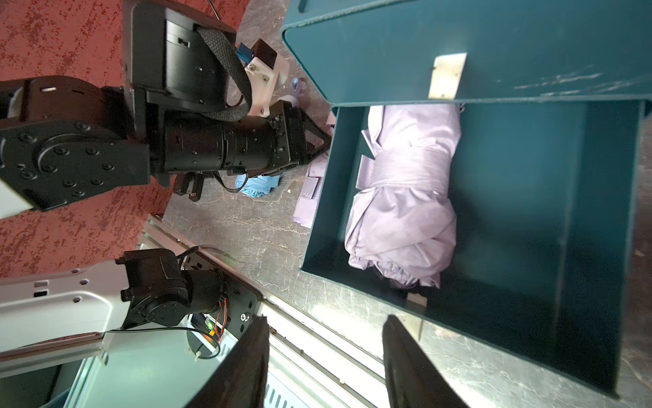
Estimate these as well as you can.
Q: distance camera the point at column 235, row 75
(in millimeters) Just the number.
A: 184
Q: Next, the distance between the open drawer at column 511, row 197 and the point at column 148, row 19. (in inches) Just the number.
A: 11.4
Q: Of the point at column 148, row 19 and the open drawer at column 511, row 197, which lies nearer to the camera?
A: point at column 148, row 19
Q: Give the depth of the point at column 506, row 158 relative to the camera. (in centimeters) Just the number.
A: 18.5
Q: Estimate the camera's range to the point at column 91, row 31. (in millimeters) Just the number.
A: 426
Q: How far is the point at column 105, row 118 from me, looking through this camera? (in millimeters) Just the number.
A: 164
